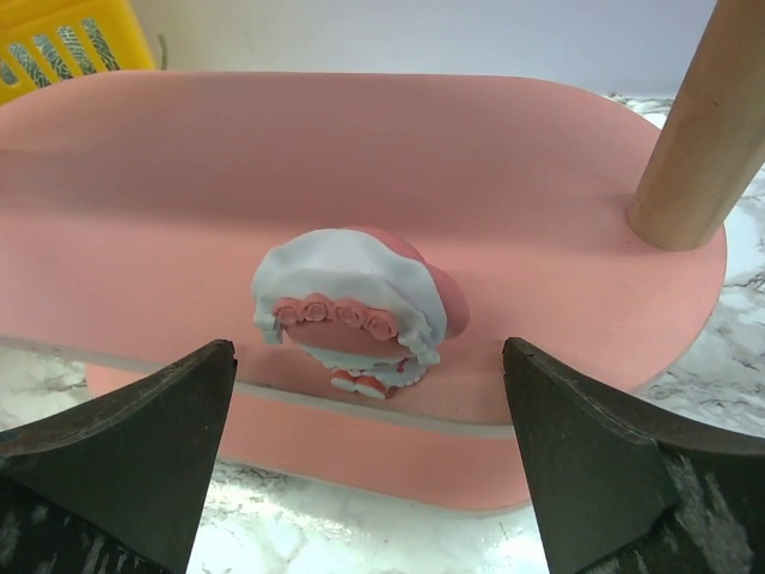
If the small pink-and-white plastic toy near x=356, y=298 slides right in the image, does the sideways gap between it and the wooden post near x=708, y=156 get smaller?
yes

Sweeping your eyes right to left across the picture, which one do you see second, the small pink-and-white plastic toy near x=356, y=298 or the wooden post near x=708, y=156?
the small pink-and-white plastic toy

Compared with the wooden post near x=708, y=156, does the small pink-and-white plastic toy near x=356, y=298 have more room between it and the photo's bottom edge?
no

